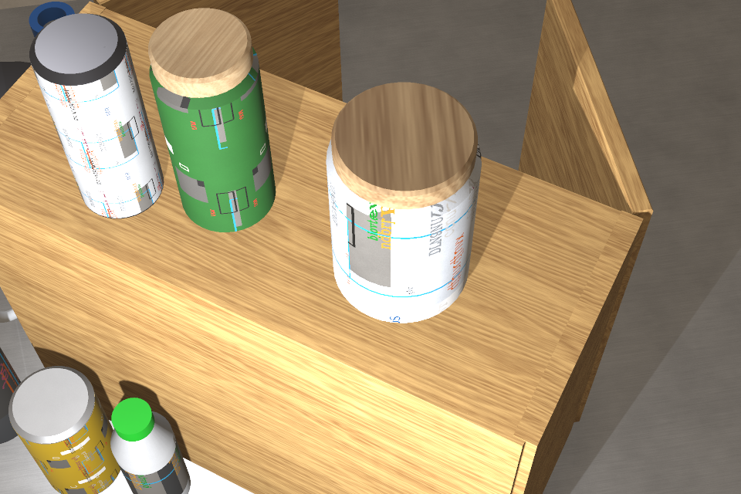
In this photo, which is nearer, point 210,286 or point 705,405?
point 210,286

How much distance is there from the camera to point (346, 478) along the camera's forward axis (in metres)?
0.802

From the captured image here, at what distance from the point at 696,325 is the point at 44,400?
1.903ft

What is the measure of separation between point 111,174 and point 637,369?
54.4cm

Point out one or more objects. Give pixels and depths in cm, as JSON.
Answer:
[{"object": "bottle", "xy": [147, 450], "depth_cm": 84.9}, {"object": "can", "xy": [98, 113], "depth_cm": 62.1}]

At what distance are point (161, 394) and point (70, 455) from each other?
0.295 ft

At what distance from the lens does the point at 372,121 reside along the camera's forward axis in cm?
58.2

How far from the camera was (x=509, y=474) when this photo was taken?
2.163 ft

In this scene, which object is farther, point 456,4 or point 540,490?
point 456,4

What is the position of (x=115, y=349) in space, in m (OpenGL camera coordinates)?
(-0.189, -0.076, -0.827)

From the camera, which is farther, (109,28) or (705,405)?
(705,405)

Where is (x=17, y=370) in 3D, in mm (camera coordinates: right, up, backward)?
(-320, -112, -1012)

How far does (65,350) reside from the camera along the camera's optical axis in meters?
0.887

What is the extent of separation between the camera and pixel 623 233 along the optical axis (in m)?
0.699

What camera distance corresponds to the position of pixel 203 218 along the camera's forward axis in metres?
0.687

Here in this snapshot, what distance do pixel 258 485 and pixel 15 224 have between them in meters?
0.317

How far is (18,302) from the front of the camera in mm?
853

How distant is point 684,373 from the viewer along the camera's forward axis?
3.295 feet
